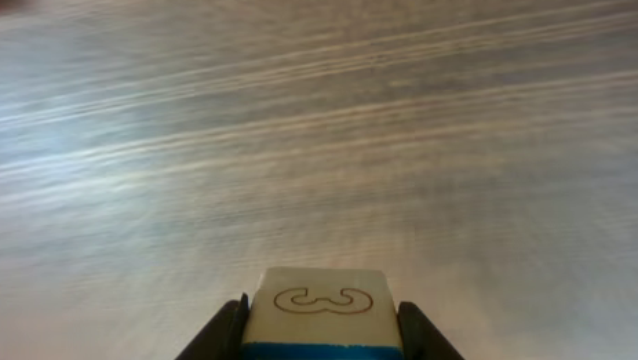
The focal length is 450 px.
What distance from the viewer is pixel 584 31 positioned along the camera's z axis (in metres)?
0.164

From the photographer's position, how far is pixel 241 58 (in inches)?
6.92

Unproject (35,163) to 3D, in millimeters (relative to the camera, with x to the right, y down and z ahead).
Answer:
(-120, -7, 188)

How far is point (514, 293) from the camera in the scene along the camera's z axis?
17.9 centimetres

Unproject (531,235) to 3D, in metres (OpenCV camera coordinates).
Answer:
(0.084, 0.022, 0.176)

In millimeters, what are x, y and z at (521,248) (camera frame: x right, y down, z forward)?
(80, 27, 177)

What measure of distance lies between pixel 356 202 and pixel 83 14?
13.4 centimetres

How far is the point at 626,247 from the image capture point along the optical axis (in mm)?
174

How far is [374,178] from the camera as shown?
17.8 centimetres

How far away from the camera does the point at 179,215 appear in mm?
186

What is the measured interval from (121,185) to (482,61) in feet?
0.504

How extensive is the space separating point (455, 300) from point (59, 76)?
186mm

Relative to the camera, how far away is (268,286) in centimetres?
9.6

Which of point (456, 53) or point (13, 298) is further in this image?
point (13, 298)

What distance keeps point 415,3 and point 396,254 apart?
3.88 inches

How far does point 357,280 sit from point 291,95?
0.318 feet

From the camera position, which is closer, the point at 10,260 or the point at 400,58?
the point at 400,58

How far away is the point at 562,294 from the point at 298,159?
0.118 meters

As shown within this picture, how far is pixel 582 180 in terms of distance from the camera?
0.172m

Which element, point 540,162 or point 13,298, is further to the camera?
point 13,298

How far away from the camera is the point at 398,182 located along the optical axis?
0.177 metres
